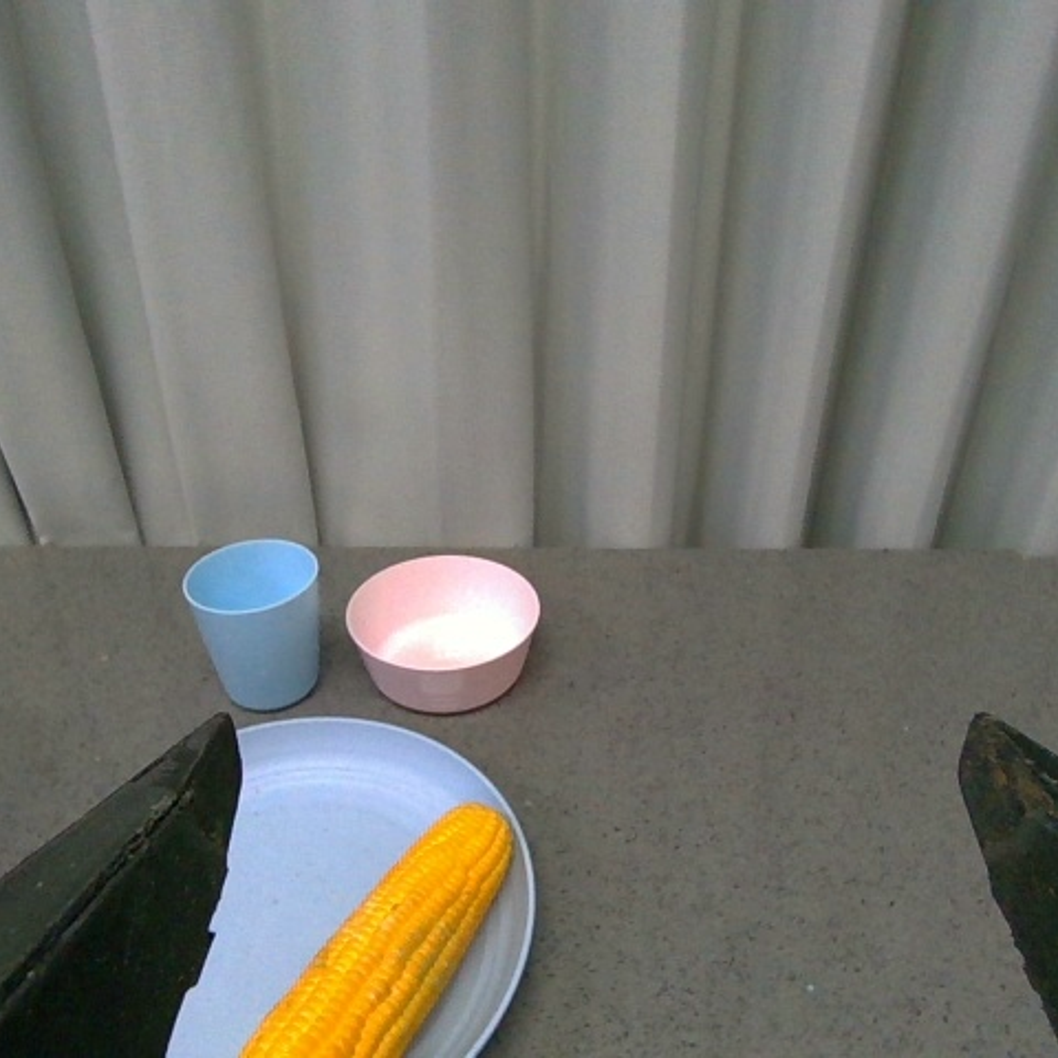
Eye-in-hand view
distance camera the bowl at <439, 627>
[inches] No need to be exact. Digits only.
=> 24
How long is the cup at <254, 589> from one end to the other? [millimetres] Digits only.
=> 105
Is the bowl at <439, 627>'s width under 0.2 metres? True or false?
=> True
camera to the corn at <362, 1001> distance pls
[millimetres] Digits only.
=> 323
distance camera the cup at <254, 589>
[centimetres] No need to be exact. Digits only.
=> 56
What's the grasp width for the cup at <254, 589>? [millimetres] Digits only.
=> 68
